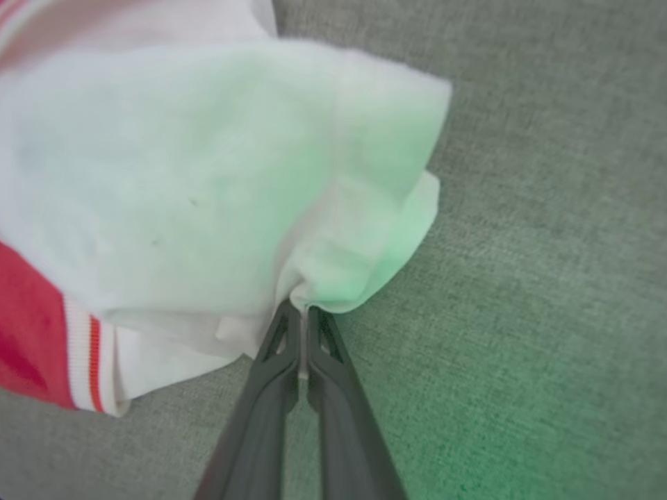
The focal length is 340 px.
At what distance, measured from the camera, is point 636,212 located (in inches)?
3.50

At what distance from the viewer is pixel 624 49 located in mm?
89

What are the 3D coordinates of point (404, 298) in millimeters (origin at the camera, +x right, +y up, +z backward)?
(19, -13, -93)

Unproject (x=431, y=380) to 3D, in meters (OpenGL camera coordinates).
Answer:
(0.026, -0.035, -0.093)

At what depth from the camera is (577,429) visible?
91mm

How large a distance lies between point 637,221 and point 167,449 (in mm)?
148

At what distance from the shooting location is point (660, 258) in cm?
8.9

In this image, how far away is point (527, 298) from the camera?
91 millimetres

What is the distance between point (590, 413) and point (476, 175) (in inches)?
2.72

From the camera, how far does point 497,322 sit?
92mm

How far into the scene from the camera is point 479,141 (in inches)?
3.57

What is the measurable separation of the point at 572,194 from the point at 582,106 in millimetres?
21

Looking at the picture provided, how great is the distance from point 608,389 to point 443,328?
0.044 m

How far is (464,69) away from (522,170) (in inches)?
1.14

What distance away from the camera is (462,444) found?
0.306ft

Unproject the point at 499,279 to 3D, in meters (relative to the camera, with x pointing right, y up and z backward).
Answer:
(0.042, -0.008, -0.091)

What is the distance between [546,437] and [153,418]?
0.380ft

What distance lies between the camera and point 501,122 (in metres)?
0.090
